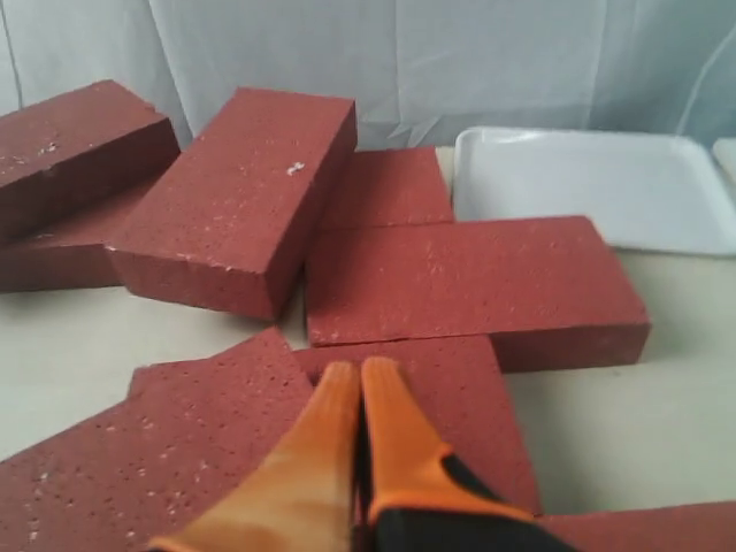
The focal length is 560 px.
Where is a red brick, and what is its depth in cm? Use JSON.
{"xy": [537, 284], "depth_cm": 41.5}
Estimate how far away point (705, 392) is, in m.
0.401
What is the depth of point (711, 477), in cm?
35.6
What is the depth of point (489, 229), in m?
0.463
